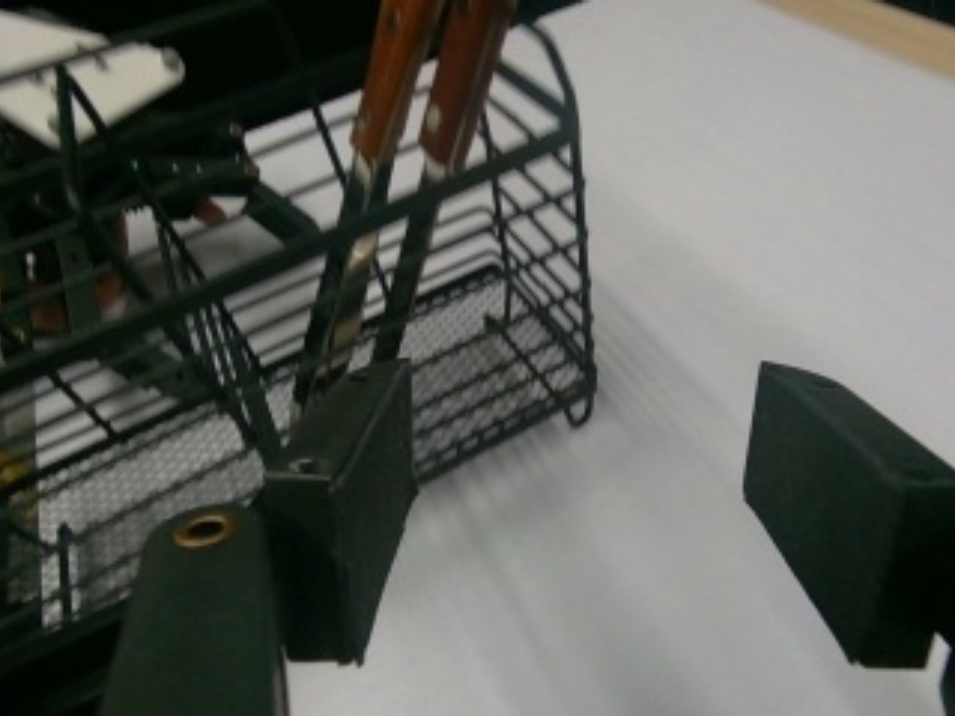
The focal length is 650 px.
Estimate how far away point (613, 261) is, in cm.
30.8
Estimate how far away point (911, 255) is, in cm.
28.4
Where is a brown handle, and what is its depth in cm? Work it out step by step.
Pixel: (464, 102)
Edge pixels: (437, 73), (489, 88)
Size in pixels = √((489 - 437)² + (88 - 73)²) = 54 px
Physical size ≈ 1.3 cm
Depth = focal length · physical size / size in pixels = 650 · 1.3 / 54 = 15.6 cm
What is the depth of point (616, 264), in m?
0.307
